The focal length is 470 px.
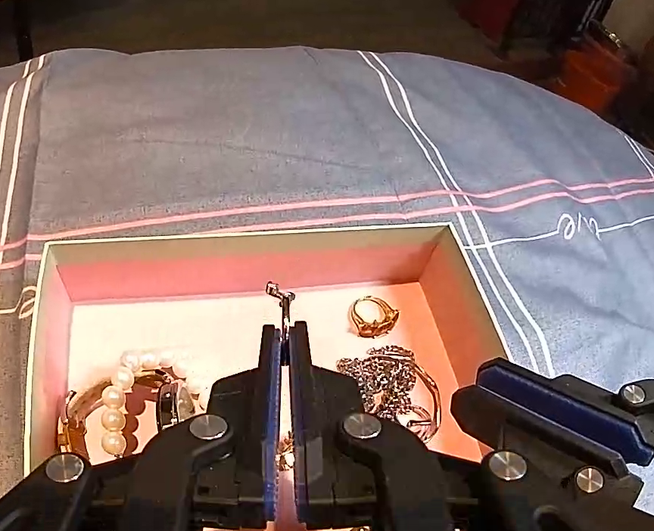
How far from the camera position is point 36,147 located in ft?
0.867

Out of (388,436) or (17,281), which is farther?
(17,281)

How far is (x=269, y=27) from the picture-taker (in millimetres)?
1462

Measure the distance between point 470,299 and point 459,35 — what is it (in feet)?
6.358

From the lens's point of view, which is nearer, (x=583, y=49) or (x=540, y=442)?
(x=540, y=442)

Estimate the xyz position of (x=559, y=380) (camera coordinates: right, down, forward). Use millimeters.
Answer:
(69, 35, 122)

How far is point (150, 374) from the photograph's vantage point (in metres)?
0.178

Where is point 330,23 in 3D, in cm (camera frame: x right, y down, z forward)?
(2.6, -90.6, 158.0)

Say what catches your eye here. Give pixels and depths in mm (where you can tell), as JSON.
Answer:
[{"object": "small earring", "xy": [279, 296]}, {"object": "box", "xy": [241, 237], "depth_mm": 205}]

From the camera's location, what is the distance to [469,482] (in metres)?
0.074

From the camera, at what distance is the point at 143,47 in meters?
1.234

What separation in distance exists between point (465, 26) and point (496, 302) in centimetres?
203.0

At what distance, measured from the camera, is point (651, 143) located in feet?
5.973

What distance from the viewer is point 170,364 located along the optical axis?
195 mm

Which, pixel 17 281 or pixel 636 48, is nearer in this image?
pixel 17 281

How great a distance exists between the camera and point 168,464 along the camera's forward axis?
7.0 cm

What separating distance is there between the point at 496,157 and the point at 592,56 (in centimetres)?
203.4

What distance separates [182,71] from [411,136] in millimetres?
195
